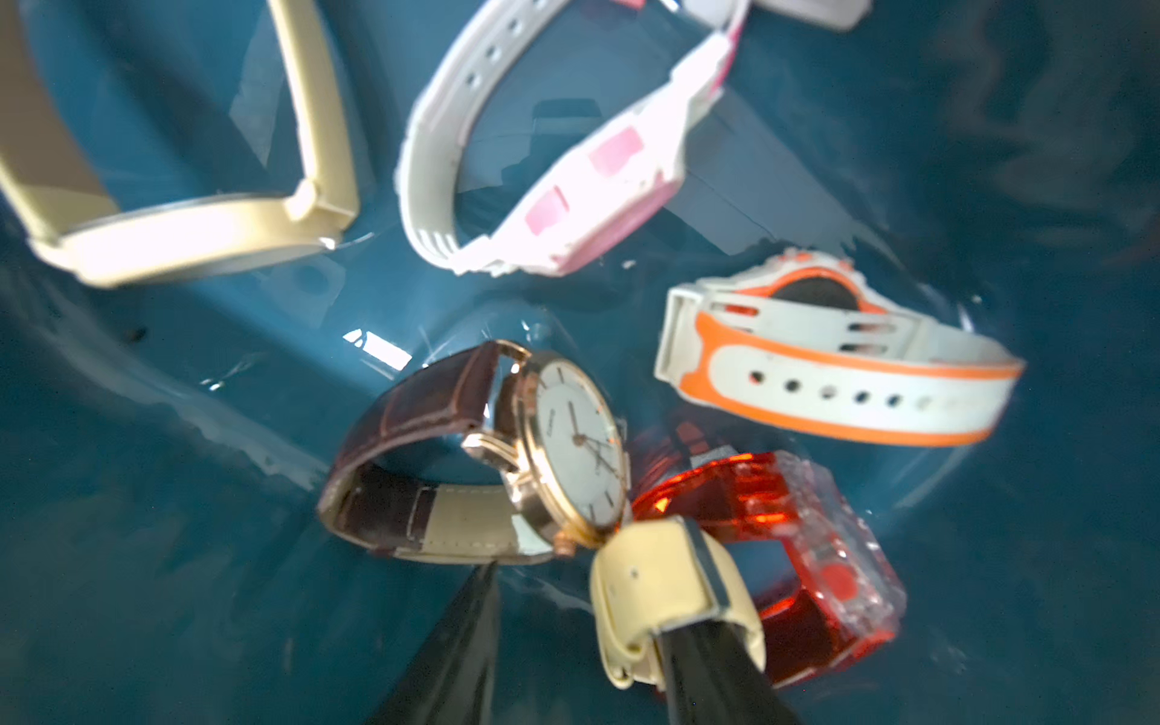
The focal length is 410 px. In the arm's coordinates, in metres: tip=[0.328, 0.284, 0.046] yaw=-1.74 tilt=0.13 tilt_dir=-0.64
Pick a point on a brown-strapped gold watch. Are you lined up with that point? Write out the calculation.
Brown-strapped gold watch: pixel (501, 452)
Going straight down, the gripper lands at: (571, 505)
Gap right in the picture: about -0.015 m
Gap up in the picture: about 0.040 m
Picture right, in the arm's axes = (cos(yaw), sin(yaw)) = (cos(-1.74), sin(-1.74)) = (-0.168, -0.986)
Picture up, in the arm's axes = (-sin(yaw), cos(yaw)) = (0.986, -0.168)
Move = gap right * picture right + gap up * picture up = -0.015 * (-0.168, -0.986) + 0.040 * (0.986, -0.168) = (0.042, 0.008) m
Target = tip + move = (0.328, 0.284) + (0.042, 0.008) = (0.370, 0.292) m
Length of the move = sqrt(0.042^2 + 0.008^2) = 0.043 m
Lined up (within 0.02 m)? 0.043 >= 0.02, so no
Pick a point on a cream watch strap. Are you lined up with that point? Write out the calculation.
Cream watch strap: pixel (659, 577)
Going straight down, the gripper lands at: (571, 505)
Gap right in the picture: about 0.012 m
Gap up in the picture: about 0.023 m (measured parallel to the ground, though from here the point appears below the landing spot)
Picture right, in the arm's axes = (cos(yaw), sin(yaw)) = (cos(-1.74), sin(-1.74)) = (-0.168, -0.986)
Picture up, in the arm's axes = (-sin(yaw), cos(yaw)) = (0.986, -0.168)
Move = gap right * picture right + gap up * picture up = 0.012 * (-0.168, -0.986) + 0.023 * (0.986, -0.168) = (0.021, -0.016) m
Target = tip + move = (0.328, 0.284) + (0.021, -0.016) = (0.349, 0.268) m
Length of the move = sqrt(0.021^2 + (-0.016)^2) = 0.026 m
Lined up (within 0.02 m)? 0.026 >= 0.02, so no
